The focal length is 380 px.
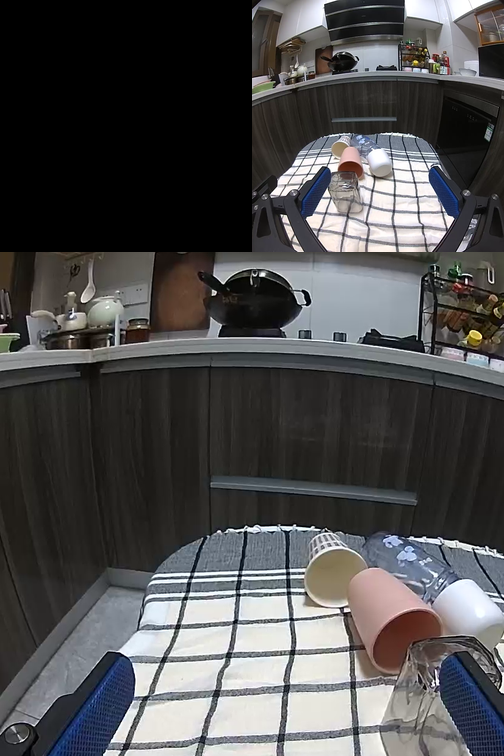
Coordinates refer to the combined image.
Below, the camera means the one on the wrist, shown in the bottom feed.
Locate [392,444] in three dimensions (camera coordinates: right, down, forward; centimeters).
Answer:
(37.4, -16.8, 96.0)

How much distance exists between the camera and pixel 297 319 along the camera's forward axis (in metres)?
1.40

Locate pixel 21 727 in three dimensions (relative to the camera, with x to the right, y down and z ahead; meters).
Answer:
(-0.055, 0.048, 0.063)

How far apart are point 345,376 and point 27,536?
0.90m

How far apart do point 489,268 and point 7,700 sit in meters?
2.13

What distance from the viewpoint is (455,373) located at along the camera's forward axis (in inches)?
33.03

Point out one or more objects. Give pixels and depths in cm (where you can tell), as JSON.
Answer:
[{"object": "clear square glass cup", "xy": [418, 714]}, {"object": "white cup", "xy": [471, 613], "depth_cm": 31.1}, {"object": "clear printed cup", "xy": [406, 562]}, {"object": "pink cup", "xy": [392, 619]}, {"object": "checked cloth", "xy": [260, 745], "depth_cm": 24.1}, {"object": "cream paper cup", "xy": [334, 570], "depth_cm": 41.2}]

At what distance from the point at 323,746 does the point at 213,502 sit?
0.90 metres

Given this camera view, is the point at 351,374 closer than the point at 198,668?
No

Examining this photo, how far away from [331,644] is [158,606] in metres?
0.20

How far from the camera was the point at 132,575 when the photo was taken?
1.25 metres

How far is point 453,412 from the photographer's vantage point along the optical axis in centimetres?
89.3

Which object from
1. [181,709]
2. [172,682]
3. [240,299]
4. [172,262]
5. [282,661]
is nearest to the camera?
[181,709]

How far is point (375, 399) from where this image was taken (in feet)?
3.04

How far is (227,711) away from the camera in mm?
272

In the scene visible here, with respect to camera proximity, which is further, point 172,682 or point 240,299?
point 240,299

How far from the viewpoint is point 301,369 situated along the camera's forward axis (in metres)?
0.93

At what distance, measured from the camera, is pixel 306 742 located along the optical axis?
243 millimetres
